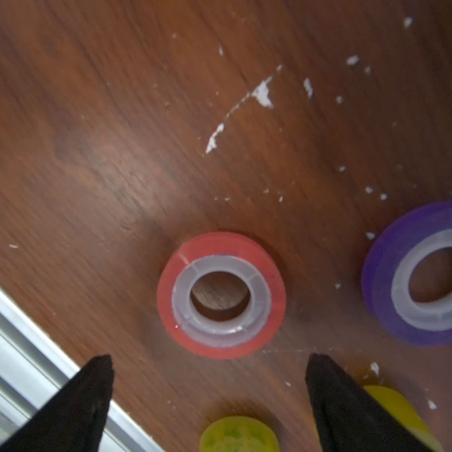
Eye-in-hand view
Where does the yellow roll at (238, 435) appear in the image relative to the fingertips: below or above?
Below.
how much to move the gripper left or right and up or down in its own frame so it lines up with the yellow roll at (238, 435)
0.019 m right, then 0.051 m down.
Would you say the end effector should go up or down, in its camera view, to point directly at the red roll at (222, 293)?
Up.
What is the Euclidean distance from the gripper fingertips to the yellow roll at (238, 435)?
0.055 m.
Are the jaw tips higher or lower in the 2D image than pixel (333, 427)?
Higher.
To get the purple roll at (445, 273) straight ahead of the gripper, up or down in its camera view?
Up.
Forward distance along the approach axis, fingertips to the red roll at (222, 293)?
0.024 m.
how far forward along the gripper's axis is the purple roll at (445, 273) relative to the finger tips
0.025 m.
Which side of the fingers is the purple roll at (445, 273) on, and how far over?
0.103 m right.
